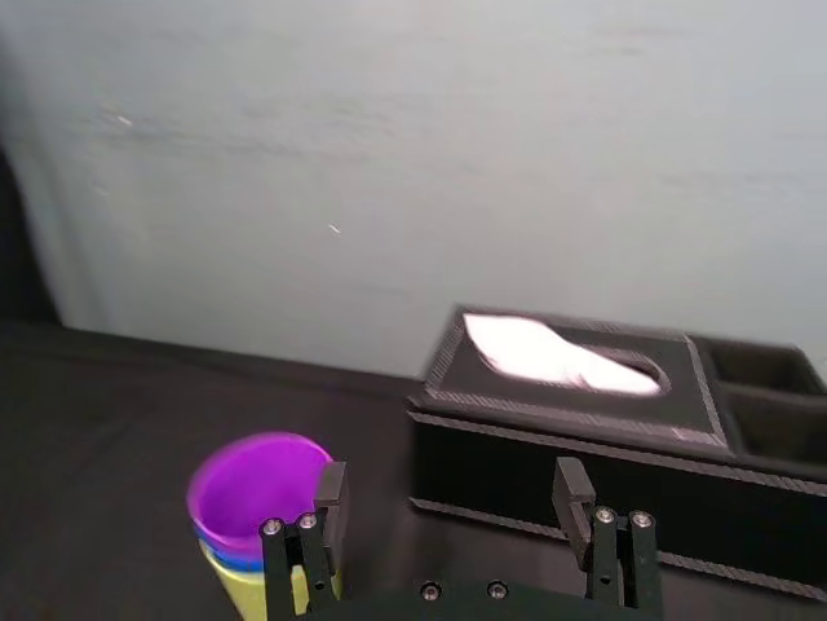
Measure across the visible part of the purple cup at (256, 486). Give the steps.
True size ~ 6.2 cm
Edges: (201, 537), (309, 439)
Apparent size = sqrt((309 - 201)**2 + (537 - 439)**2) = 146 px
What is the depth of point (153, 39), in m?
0.654
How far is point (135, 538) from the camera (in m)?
0.327
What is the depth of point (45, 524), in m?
0.337
